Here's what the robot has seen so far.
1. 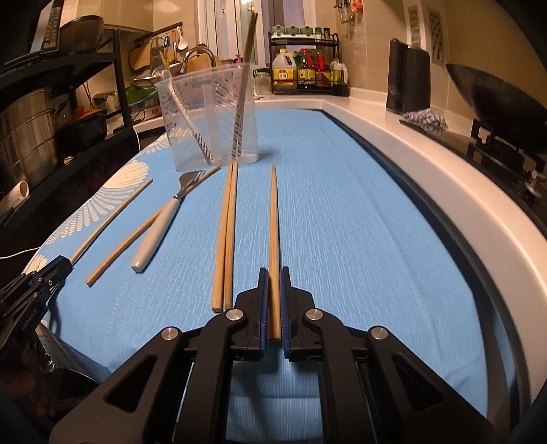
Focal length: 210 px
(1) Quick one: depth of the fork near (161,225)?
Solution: The fork near (161,225) sits about 17.8cm away.
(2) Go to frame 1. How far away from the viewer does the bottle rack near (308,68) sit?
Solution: 89.4cm or so.
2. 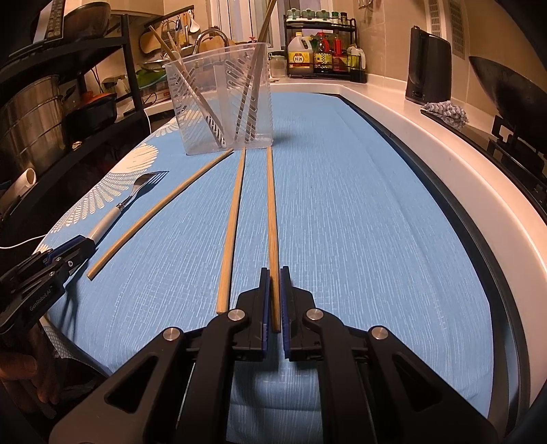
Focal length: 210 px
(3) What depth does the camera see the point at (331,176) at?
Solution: Around 21.5cm.
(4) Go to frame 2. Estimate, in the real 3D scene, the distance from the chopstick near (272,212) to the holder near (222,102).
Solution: Approximately 18.4cm.
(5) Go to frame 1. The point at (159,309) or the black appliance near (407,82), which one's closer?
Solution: The point at (159,309), I think.
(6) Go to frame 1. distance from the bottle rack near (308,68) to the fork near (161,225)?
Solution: ~114.0cm
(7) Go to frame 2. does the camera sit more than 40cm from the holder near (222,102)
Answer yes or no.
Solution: No
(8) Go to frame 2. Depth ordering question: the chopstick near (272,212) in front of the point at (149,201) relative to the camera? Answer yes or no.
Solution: Yes
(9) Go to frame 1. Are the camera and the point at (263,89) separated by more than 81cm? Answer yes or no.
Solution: Yes
